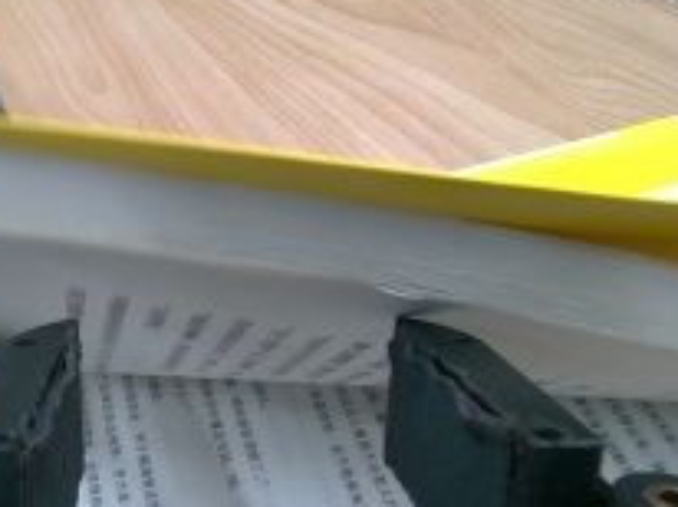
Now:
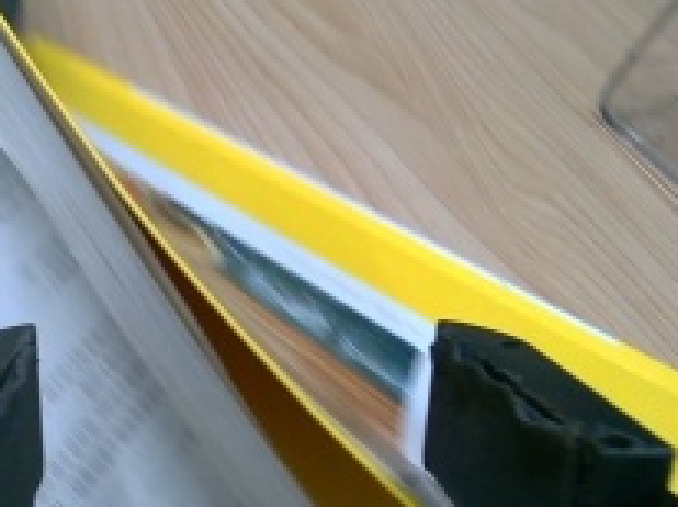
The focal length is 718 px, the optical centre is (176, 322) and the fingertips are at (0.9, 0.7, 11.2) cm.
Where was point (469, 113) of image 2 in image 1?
[504, 24]
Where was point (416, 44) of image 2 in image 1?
out of view
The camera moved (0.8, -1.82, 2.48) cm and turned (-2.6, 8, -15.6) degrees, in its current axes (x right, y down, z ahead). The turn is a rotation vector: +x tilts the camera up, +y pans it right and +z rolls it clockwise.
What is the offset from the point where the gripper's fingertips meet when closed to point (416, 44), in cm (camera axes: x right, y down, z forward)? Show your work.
In image 1: out of view, so can't triangulate
Estimated depth: about 29.2 cm
Right of the camera = (x - centre x) * depth / focal length = (416 - 176) * 29.2 / 718 = 9.8 cm
Down from the camera = (y - centre y) * depth / focal length = (44 - 322) * 29.2 / 718 = -11.3 cm
Offset = (right, down, depth) - fingertips = (9.8, -11.3, 29.2) - (0.9, 0.7, 11.2) = (8.9, -12.0, 18.0) cm
Between the fingers? no
